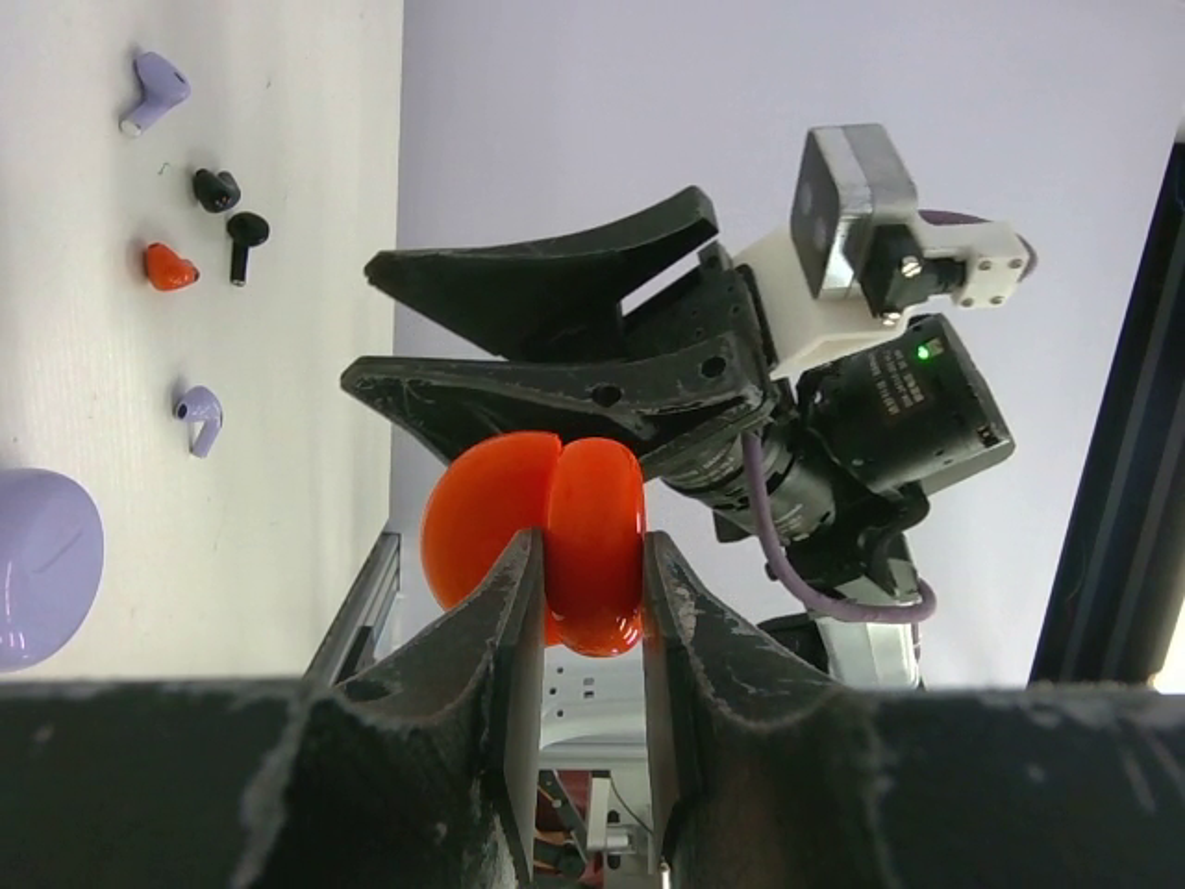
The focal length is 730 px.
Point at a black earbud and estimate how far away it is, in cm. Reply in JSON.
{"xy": [215, 189], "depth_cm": 28.0}
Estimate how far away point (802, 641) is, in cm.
49.4
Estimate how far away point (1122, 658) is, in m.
2.183
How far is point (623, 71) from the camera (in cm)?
78.7
